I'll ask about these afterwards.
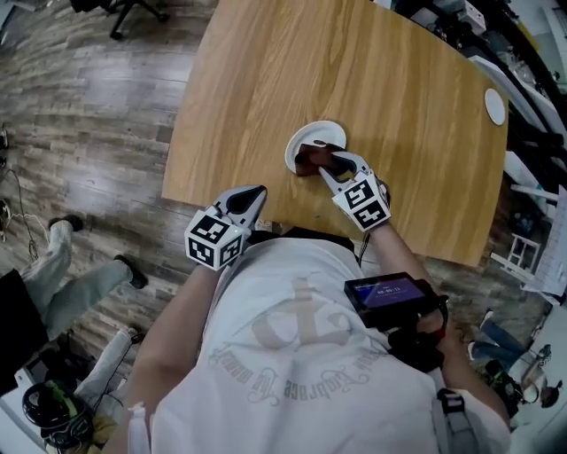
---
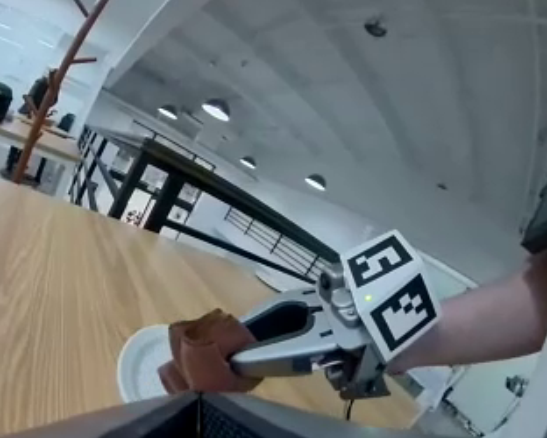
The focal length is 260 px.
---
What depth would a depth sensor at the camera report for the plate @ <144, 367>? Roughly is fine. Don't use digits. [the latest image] twenty-four centimetres
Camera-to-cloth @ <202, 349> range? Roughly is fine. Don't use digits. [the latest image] twenty centimetres
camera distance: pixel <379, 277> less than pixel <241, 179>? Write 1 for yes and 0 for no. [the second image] 1
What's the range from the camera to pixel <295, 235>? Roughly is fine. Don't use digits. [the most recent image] one hundred twenty-seven centimetres
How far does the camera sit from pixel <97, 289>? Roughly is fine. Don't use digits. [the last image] thirty-one centimetres
